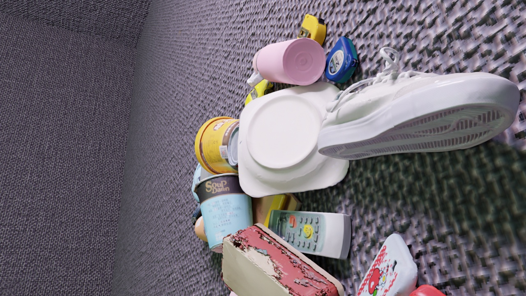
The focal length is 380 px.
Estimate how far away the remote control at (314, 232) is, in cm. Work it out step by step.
Edges: (268, 226), (350, 237)
Real size across the line of sight: about 11.3 cm
Size in the image = sqrt((350 - 268)^2 + (237 - 226)^2) = 83 px
Depth = focal length * real size / size in the image = 380 * 11.3 / 83 = 51.7 cm
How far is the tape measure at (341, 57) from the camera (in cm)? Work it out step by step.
Edges: (350, 39), (330, 80)
Real size across the line of sight: about 6.3 cm
Size in the image = sqrt((350 - 330)^2 + (80 - 39)^2) = 46 px
Depth = focal length * real size / size in the image = 380 * 6.3 / 46 = 52.0 cm
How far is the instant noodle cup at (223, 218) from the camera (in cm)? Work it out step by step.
Edges: (204, 178), (221, 252)
Real size across the line of sight: about 13.6 cm
Size in the image = sqrt((221 - 204)^2 + (252 - 178)^2) = 76 px
Depth = focal length * real size / size in the image = 380 * 13.6 / 76 = 68.0 cm
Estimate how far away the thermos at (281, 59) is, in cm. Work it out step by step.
Edges: (252, 62), (325, 61)
Real size across the line of sight: about 11.9 cm
Size in the image = sqrt((325 - 252)^2 + (62 - 61)^2) = 73 px
Depth = focal length * real size / size in the image = 380 * 11.9 / 73 = 61.9 cm
